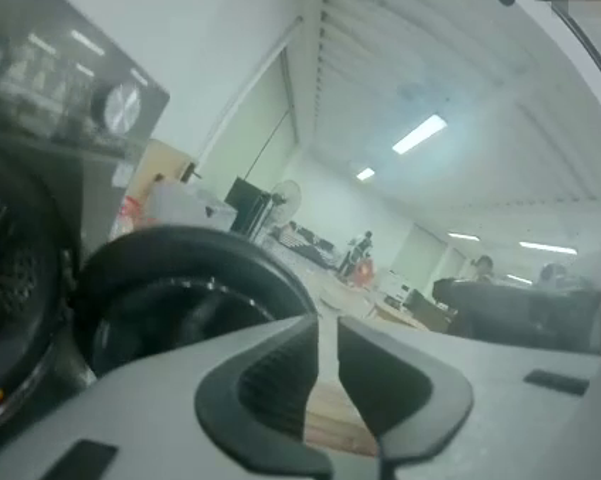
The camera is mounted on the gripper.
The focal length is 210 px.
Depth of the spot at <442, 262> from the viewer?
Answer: 574.6 centimetres
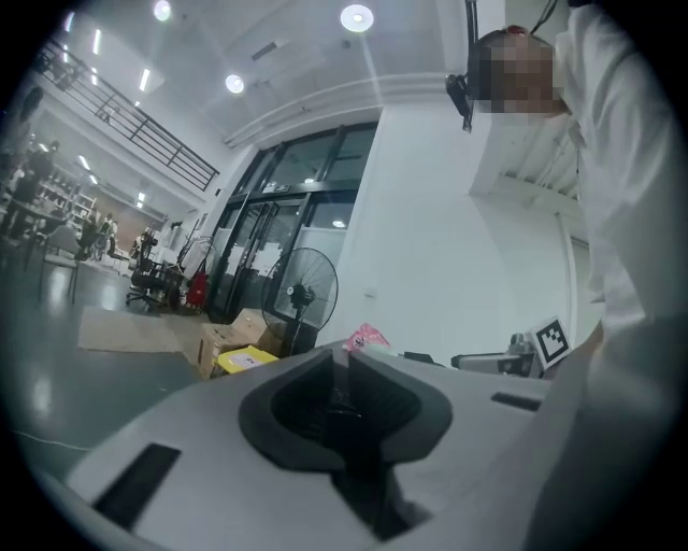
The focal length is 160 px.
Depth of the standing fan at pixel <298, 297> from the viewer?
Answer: 130.5 centimetres
